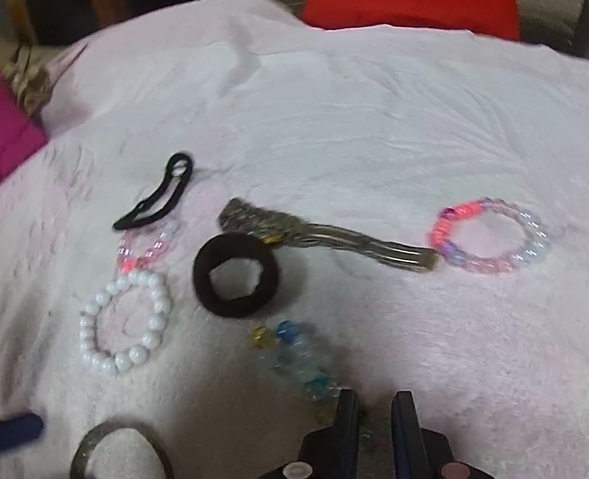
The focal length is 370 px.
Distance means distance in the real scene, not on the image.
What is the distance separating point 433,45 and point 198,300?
40.5 centimetres

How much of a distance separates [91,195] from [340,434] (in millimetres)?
289

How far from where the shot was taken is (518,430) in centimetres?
10.5

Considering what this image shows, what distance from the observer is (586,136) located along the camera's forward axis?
22.3 centimetres

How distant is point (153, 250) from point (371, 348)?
0.142 m

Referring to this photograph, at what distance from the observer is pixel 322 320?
156mm

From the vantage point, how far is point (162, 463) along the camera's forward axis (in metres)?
0.127

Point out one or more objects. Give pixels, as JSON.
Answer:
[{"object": "blue-and-clear bead bracelet", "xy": [293, 355]}]

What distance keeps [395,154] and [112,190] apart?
8.66 inches

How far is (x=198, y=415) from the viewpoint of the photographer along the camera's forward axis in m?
0.139

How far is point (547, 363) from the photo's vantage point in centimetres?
11.9

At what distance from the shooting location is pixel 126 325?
0.183 metres

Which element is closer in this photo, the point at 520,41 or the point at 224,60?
the point at 224,60

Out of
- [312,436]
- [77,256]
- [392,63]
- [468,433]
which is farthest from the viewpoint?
[392,63]

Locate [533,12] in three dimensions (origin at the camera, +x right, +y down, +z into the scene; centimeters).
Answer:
(50.6, -57.7, 61.1)

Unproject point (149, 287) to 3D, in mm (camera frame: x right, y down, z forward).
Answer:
(-83, 24, 194)

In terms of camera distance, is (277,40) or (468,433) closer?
(468,433)

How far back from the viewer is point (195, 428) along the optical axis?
0.135 meters
